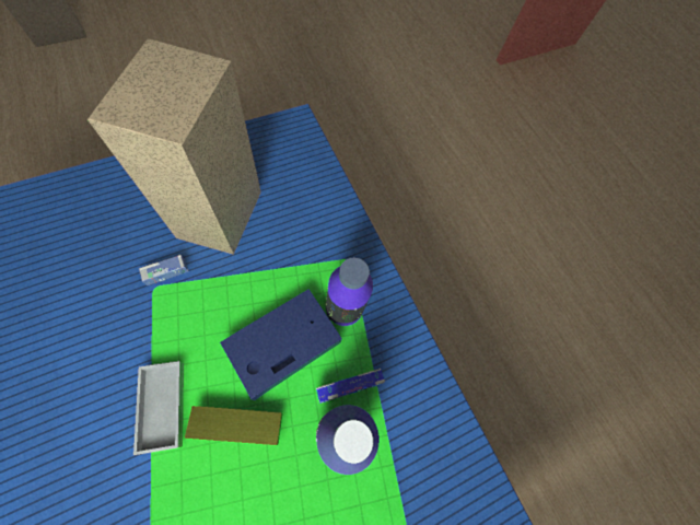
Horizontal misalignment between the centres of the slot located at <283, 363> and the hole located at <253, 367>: 3 cm
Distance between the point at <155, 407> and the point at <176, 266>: 17 cm
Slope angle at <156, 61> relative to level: 0 degrees
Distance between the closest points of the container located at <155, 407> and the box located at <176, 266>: 11 cm
